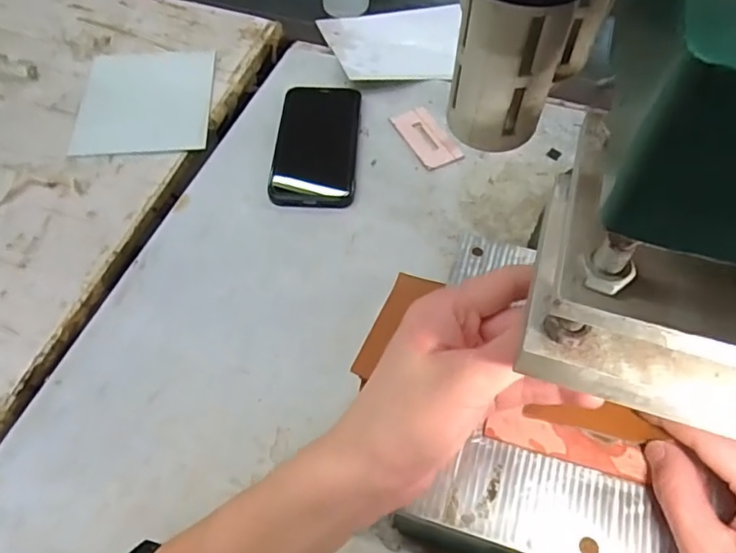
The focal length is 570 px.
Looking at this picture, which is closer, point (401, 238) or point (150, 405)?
point (150, 405)

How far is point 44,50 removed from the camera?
601mm

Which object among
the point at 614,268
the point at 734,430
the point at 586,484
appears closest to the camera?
the point at 614,268

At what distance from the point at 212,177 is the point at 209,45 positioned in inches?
7.17

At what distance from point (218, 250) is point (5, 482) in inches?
8.45

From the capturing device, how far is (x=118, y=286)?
17.97 inches

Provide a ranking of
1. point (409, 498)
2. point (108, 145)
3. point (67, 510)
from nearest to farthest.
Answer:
point (409, 498) → point (67, 510) → point (108, 145)

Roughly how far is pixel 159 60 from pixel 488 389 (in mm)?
520

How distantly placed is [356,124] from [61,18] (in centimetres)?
36.7

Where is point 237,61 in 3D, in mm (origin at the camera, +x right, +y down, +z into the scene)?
(-138, -227, 601)

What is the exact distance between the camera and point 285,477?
0.843 ft

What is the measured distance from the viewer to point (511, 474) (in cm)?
30.1

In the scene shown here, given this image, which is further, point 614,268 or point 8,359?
point 8,359

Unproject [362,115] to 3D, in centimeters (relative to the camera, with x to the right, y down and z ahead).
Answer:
(-0.6, -16.0, 56.5)

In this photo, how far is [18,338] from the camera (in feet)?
1.408

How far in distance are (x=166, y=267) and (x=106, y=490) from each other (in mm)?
173

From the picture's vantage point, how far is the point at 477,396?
24.6cm

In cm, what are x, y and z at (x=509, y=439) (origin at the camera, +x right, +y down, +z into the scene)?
(7.7, 8.9, 31.0)

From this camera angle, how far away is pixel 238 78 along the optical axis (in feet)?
1.937

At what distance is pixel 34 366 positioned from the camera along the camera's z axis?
41.7cm

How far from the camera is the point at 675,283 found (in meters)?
0.191

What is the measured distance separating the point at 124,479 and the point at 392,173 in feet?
1.085

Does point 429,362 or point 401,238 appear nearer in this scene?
point 429,362
